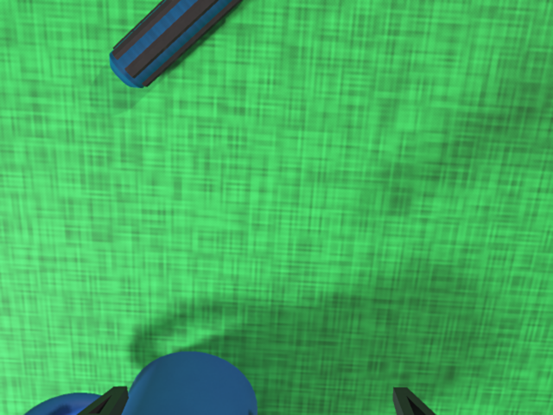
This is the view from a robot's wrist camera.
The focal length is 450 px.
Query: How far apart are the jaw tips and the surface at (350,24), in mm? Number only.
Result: 147
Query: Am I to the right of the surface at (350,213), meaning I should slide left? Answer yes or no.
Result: no
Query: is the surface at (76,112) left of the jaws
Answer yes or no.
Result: yes
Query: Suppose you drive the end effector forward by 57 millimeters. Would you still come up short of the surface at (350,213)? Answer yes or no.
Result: yes
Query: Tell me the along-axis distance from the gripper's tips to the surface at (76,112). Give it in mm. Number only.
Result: 70
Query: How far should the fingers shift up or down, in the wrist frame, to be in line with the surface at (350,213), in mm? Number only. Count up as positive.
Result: 40
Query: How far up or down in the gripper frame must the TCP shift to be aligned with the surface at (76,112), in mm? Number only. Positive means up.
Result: 86
